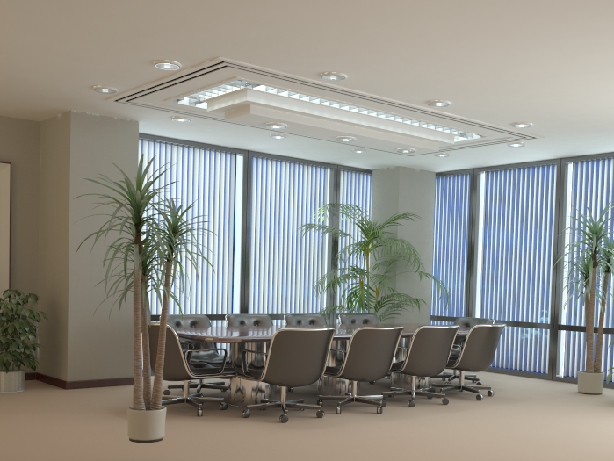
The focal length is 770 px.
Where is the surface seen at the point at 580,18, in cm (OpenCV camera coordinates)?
(179, -138, 518)

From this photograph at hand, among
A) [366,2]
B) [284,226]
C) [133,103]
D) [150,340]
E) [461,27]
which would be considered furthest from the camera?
[284,226]

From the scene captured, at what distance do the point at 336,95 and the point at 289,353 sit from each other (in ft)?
8.16

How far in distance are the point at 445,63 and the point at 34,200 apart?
17.5ft

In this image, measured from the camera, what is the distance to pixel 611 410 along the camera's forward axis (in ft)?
25.9

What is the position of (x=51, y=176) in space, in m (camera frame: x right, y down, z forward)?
(-2.90, -0.60, 9.10)

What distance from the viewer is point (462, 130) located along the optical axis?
8904 mm

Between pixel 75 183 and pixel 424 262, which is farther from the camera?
pixel 424 262

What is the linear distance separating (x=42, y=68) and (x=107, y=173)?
2031 millimetres

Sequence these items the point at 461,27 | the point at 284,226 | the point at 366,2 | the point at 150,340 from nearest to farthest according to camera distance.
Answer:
the point at 366,2
the point at 461,27
the point at 150,340
the point at 284,226

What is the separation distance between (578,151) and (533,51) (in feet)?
14.6

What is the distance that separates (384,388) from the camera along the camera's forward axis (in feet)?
30.1

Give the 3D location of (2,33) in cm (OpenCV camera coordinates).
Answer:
(-226, -144, 609)

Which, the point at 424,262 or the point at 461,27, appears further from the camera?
the point at 424,262

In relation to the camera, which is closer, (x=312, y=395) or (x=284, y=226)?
(x=312, y=395)

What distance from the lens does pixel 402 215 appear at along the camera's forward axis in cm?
1103

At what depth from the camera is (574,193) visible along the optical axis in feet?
34.2

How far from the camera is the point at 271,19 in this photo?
5.49 metres

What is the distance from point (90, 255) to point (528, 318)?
6.06m

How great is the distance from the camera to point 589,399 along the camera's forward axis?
8603 millimetres

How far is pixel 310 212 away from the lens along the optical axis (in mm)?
11739

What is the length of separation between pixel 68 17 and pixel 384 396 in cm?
506

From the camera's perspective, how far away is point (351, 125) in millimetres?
8405
